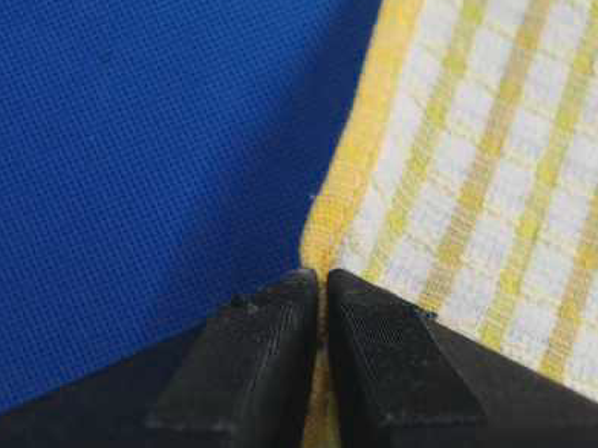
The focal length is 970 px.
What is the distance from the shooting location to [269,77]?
0.197 meters

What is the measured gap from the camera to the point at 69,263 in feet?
0.629

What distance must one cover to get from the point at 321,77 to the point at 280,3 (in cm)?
1.8

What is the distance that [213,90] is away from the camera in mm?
197

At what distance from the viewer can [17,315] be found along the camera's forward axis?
19.0cm

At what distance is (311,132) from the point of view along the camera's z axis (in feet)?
0.635

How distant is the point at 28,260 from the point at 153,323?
29 millimetres

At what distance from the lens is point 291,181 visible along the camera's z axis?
191 millimetres

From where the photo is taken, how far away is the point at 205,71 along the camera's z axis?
198mm

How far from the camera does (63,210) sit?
0.194 meters

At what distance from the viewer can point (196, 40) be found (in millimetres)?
200

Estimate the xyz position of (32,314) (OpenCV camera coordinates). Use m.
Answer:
(-0.052, 0.018, 0.190)

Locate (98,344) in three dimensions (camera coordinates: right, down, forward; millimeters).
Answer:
(-39, 23, 187)

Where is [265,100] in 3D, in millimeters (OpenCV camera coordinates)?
(-7, -25, 196)

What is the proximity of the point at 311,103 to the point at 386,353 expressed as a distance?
9.9 centimetres
